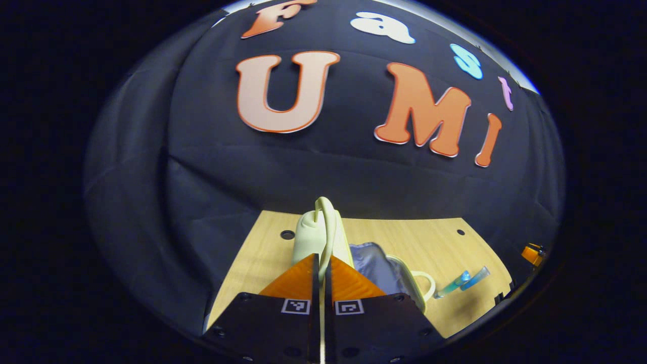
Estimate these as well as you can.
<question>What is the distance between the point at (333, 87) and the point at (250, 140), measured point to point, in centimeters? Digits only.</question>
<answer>32.4</answer>
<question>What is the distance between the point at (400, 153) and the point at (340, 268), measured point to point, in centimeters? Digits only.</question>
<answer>51.9</answer>
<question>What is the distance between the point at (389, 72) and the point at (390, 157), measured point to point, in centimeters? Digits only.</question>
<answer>33.8</answer>
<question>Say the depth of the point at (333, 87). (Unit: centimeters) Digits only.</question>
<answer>39.1</answer>
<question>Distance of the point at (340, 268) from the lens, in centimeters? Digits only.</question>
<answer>11.6</answer>
